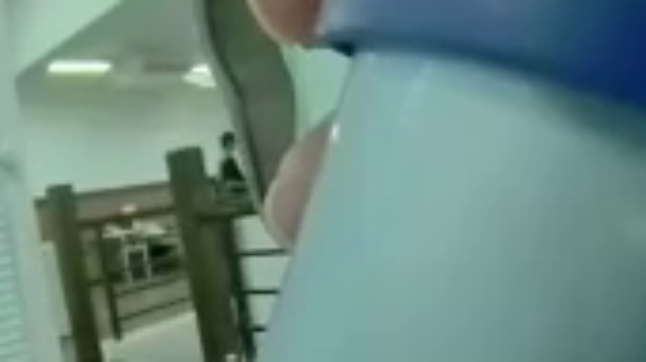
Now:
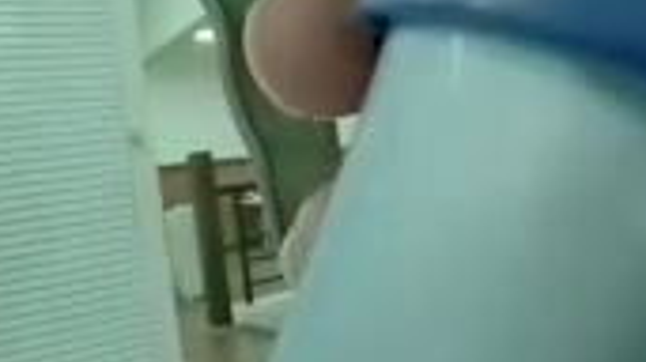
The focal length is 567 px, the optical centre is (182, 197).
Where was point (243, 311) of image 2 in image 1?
[112, 348]
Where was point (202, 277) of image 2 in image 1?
[68, 315]
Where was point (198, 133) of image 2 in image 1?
[64, 163]
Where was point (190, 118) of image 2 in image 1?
[46, 151]
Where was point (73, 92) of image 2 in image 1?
out of view
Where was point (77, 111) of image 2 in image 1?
out of view
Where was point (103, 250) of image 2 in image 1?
out of view
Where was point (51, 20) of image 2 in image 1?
out of view
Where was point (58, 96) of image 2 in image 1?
out of view
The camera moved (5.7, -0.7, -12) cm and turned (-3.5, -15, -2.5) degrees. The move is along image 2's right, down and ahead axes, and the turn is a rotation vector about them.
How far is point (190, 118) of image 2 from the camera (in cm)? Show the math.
In image 1: (46, 151)
Lens distortion: small
Corrected for the turn = (46, 151) rotated by (3.5, 15, 2.5) degrees = (199, 115)
Parallax in x = 199 - 190 = 9 px, too small to triangulate
Estimated depth ~ 450.0 cm
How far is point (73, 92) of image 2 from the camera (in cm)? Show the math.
In image 1: out of view, so can't triangulate
Estimated depth ~ 117.9 cm
